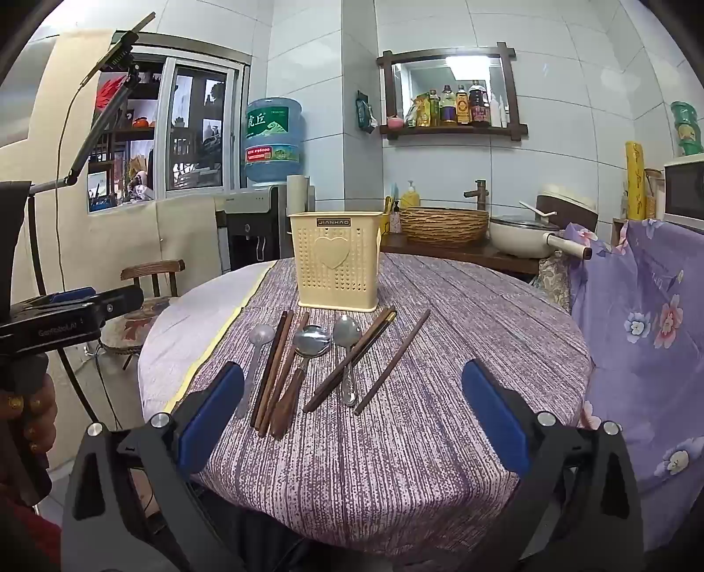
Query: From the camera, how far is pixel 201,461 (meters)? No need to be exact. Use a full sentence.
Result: The distance from the camera to pixel 201,461 is 0.06 meters.
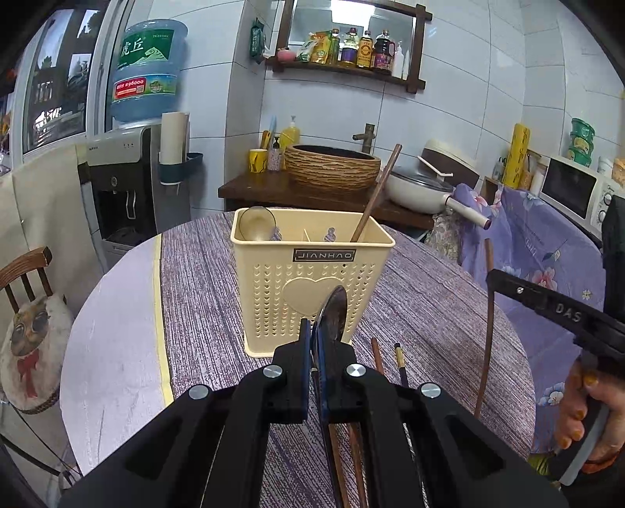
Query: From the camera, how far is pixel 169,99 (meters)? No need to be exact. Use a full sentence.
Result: The distance from the camera to pixel 169,99 is 0.58 meters.
